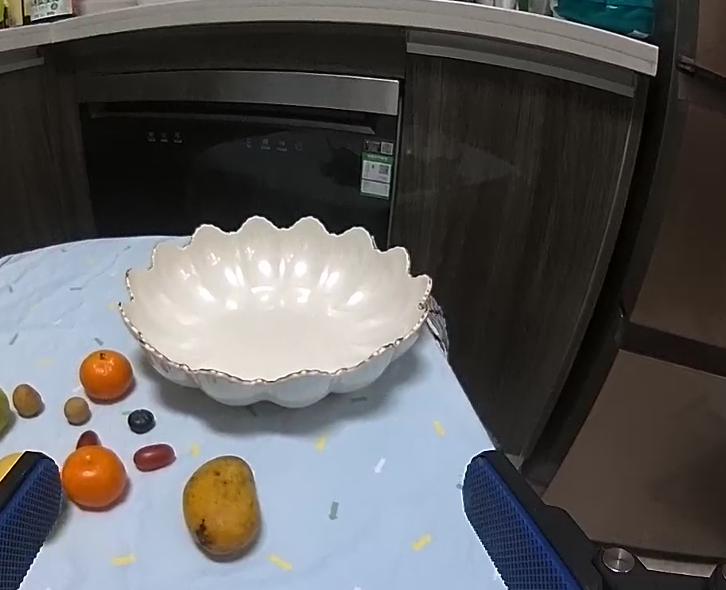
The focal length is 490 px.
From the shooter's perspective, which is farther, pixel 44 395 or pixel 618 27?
pixel 618 27

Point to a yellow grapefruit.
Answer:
[1, 471]

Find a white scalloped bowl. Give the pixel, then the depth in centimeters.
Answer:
[279,313], 50.5 centimeters

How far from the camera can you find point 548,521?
0.08 metres

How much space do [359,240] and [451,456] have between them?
0.870 ft

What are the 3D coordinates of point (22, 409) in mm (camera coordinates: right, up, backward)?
(-278, -96, -328)

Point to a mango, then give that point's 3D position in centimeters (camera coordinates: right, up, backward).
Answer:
(221, 506), at (-8.1, -12.7, -26.5)

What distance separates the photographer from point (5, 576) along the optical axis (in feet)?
0.21

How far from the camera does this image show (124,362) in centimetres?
37.7

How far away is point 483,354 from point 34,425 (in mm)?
660

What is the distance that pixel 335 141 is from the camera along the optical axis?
684mm

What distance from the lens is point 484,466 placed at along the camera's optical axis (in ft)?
0.34

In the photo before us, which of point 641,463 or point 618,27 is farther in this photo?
point 641,463

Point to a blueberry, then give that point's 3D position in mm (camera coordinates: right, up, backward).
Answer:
[141,421], at (-170, -100, -347)

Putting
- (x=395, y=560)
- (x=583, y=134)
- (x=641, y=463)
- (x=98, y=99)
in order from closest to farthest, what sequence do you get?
(x=395, y=560) → (x=583, y=134) → (x=641, y=463) → (x=98, y=99)

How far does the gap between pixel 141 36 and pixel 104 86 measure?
0.12 meters

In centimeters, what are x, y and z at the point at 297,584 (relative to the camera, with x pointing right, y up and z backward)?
(-3.2, -17.3, -25.7)

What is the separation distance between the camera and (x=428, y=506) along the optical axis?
0.32 m

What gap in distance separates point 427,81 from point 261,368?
436mm

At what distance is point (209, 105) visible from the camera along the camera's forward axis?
69.9 centimetres

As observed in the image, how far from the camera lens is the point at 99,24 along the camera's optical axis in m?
0.63
